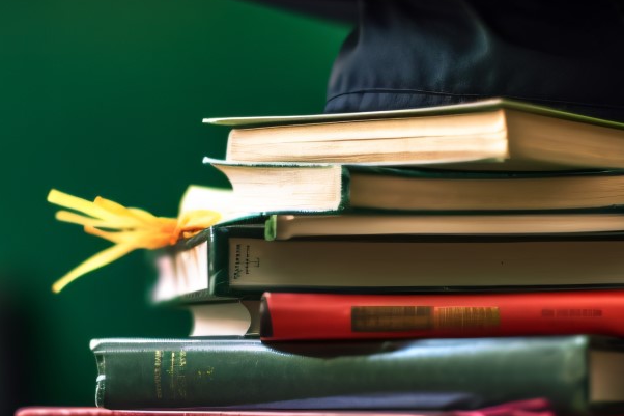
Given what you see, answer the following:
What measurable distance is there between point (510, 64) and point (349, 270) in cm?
16

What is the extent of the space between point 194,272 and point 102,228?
145 mm

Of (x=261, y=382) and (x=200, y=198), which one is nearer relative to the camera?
(x=261, y=382)

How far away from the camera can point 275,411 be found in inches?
27.0

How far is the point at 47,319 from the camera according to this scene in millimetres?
2419

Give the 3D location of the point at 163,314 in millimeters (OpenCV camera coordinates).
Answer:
(-266, 192, 2333)

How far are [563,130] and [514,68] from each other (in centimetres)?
9

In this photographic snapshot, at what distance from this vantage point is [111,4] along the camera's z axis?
2.41 meters

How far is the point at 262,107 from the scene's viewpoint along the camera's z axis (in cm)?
232

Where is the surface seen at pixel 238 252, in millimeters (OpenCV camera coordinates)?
(-40, 25, 716)

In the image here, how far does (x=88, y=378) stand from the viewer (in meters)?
2.40

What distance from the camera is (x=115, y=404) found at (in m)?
0.77

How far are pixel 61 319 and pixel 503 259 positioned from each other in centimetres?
178

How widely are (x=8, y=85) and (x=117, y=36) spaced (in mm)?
224

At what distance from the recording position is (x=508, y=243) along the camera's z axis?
0.73 metres

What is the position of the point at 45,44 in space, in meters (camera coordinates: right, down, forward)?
(-0.49, -0.30, 2.42)

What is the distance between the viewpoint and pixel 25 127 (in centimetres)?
241

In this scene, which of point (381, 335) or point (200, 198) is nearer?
point (381, 335)

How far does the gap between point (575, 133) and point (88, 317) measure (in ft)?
5.90

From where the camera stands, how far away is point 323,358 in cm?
68
